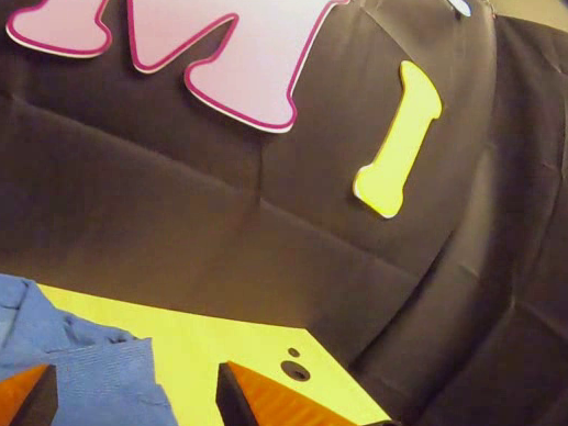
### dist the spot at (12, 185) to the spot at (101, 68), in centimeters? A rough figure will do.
18 cm

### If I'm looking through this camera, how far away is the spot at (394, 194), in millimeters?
585 mm

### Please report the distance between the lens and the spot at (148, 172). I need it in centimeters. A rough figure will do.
38 cm

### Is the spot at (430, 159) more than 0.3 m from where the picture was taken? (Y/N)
Y

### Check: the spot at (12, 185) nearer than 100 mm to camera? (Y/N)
N

